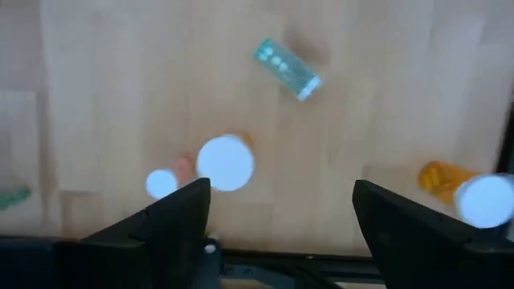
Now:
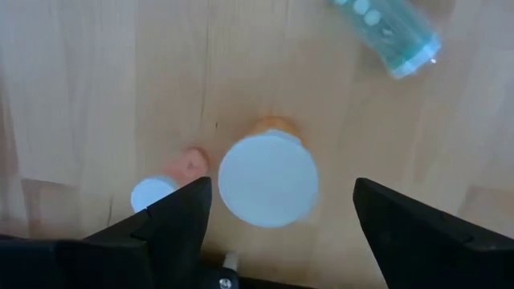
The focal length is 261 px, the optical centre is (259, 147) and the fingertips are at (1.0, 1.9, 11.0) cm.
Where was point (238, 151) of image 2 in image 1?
[206, 148]
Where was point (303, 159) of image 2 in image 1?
[242, 149]
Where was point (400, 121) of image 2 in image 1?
[311, 127]
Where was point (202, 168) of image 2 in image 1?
[188, 169]
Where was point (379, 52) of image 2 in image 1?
[288, 87]
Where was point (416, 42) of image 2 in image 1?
[306, 80]
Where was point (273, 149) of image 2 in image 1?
[225, 145]
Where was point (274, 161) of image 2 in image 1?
[226, 152]
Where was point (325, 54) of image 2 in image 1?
[260, 89]
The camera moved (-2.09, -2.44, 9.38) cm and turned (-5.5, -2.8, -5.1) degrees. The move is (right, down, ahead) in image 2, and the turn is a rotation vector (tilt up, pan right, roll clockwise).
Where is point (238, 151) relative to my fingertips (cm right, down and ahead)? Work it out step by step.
Match in image 1: (206, 148)
Lens distortion: small
Without the rotation = (206, 148) rotated by (5.5, 2.8, 5.1) degrees = (220, 119)
Shift in y = 119 - 151 = -32 px
Pixels from centre = 119 - 147 = -28 px
Depth = (focal length × move down - pixels from centre × move ahead) / shift = (261 × (-2.44) - (-28) × 9.38) / (-32) = (-636.84 - (-262.64)) / (-32) = -374.2 / (-32) = 11.7 cm
Right of the camera = (x - centre x) × depth / focal length = (238 - 259) × 11.7 / 261 = -0.9 cm
Down from the camera = (y - centre y) × depth / focal length = (151 - 147) × 11.7 / 261 = 0.2 cm
From the fingertips = (right, down, depth) - fingertips = (-0.9, 0.2, 11.7) - (1.0, 1.9, 11.0) = (-1.9, -1.7, 0.7) cm
Between the fingers? maybe
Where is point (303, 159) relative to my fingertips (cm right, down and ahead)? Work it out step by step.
Match in image 1: (242, 149)
Lens distortion: small
Without the rotation = (242, 149) rotated by (5.5, 2.8, 5.1) degrees = (256, 123)
Shift in x = 256 - 303 = -47 px
Pixels from centre = 256 - 259 = -3 px
Depth = (focal length × move right - pixels from centre × move ahead) / shift = (261 × (-2.09) - (-3) × 9.38) / (-47) = (-545.49 - (-28.14)) / (-47) = -517.35 / (-47) = 11.0 cm
Right of the camera = (x - centre x) × depth / focal length = (303 - 259) × 11.0 / 261 = 1.9 cm
Down from the camera = (y - centre y) × depth / focal length = (159 - 147) × 11.0 / 261 = 0.5 cm
From the fingertips = (right, down, depth) - fingertips = (1.9, 0.5, 11.0) - (1.0, 1.9, 11.0) = (0.9, -1.4, 0.0) cm
Between the fingers? maybe
